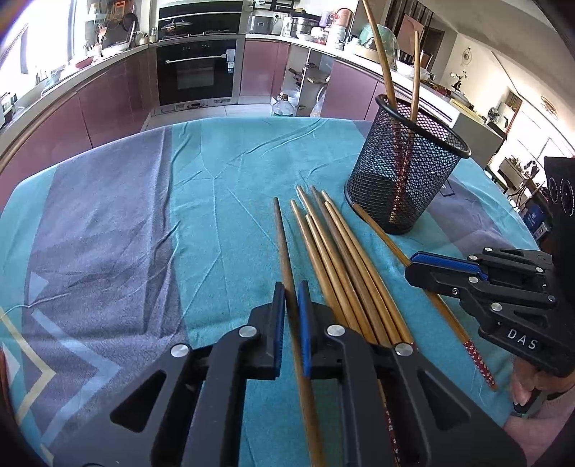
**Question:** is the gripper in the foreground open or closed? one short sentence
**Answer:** The foreground gripper is open.

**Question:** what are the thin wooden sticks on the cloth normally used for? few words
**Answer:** Picking up food

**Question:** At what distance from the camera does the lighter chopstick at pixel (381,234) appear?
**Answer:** The image puts the lighter chopstick at pixel (381,234) at a depth of 16.7 cm.

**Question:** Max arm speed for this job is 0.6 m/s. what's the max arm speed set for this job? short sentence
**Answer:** The max arm speed is 0.6 m/s.

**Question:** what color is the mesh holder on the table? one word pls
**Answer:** Black

